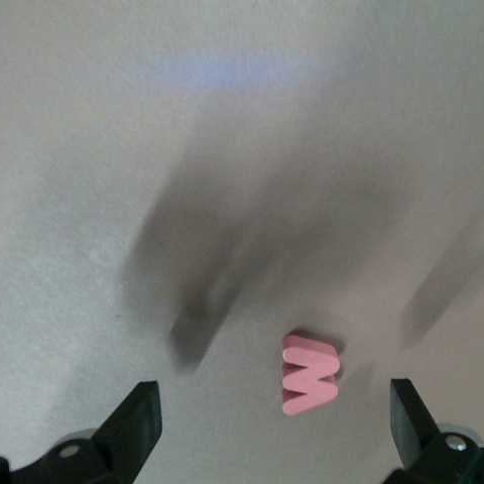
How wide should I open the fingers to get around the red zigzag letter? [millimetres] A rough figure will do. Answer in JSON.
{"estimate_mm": 21}
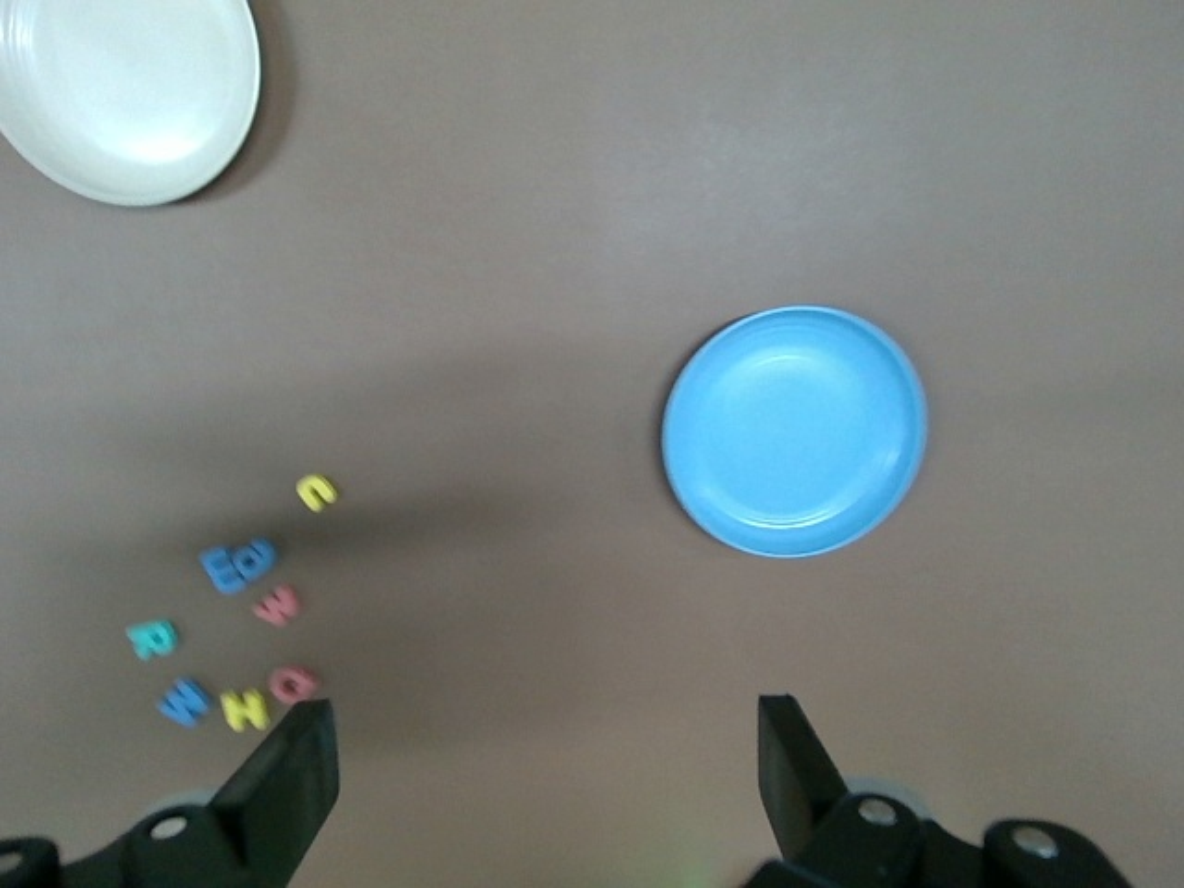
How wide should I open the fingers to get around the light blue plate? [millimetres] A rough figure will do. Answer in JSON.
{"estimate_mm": 201}
